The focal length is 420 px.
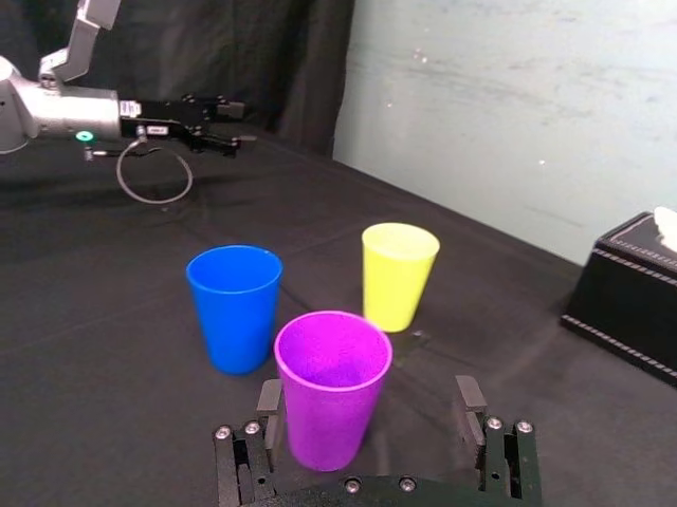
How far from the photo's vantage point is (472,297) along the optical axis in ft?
1.412

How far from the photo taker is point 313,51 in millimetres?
924

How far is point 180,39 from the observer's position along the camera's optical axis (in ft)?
2.676

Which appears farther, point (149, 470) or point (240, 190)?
point (240, 190)

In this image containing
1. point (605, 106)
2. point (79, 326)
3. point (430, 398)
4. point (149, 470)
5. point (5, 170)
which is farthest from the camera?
point (605, 106)

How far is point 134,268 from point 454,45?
0.750m

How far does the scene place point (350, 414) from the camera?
213mm

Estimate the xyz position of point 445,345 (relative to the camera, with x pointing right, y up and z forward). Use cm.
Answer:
(8.9, -7.4, 36.1)

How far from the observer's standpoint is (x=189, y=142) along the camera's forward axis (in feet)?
1.590

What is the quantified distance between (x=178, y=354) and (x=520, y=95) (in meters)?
0.740

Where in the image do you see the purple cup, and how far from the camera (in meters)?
[330, 392], 0.198 meters

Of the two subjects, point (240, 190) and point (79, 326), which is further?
point (240, 190)

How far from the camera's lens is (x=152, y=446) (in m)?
0.254

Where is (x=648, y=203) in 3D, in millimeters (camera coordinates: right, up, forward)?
(487, 91, 657)

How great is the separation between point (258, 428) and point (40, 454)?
0.180 metres

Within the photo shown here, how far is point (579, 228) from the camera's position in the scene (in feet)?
2.449

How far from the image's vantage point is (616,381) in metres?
0.341

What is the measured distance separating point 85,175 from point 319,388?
23.50 inches
